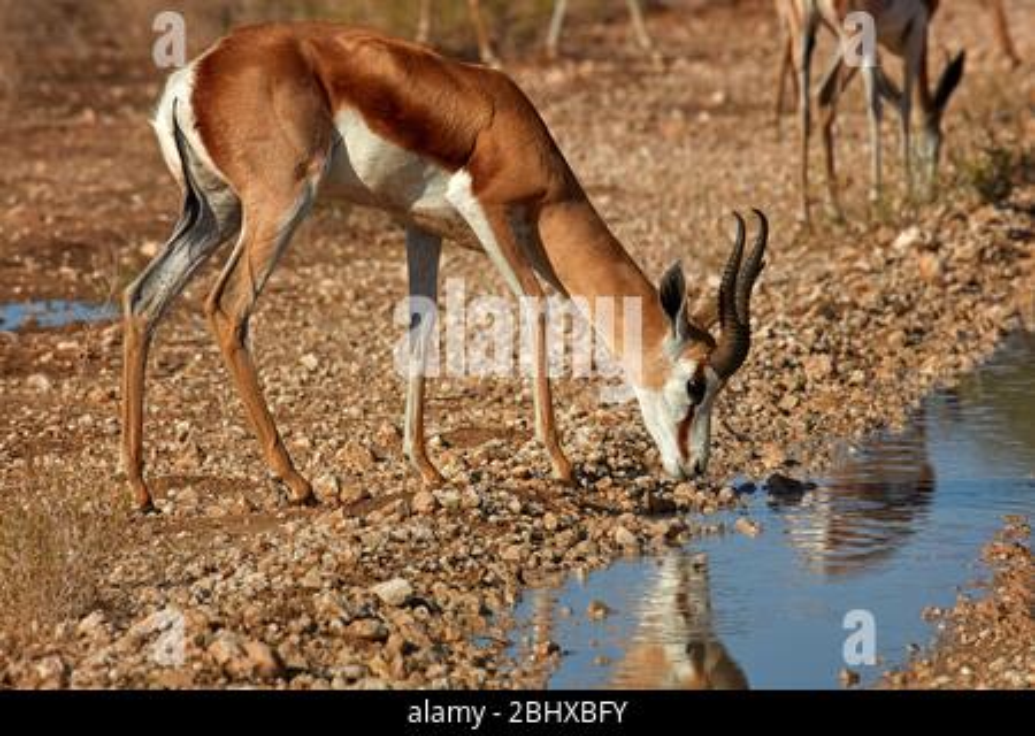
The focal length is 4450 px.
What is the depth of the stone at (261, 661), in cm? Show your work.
Endpoints: (255, 640), (275, 678)
Real size ≈ 10.1 cm
Apparent size = √((275 − 255)² + (678 − 640)²) = 43 px
Depth = focal length × real size / apparent size = 4450 × 10.1 / 43 = 1045.2 cm
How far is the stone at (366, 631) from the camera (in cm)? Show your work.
Endpoints: (345, 627), (388, 632)
Real size ≈ 10.8 cm
Apparent size = √((388 − 345)² + (632 − 627)²) = 43 px
Depth = focal length × real size / apparent size = 4450 × 10.8 / 43 = 1117.7 cm
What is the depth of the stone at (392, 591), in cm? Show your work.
Endpoints: (371, 591), (414, 591)
Real size ≈ 11.3 cm
Apparent size = 414 − 371 = 43 px
Depth = focal length × real size / apparent size = 4450 × 11.3 / 43 = 1169.4 cm
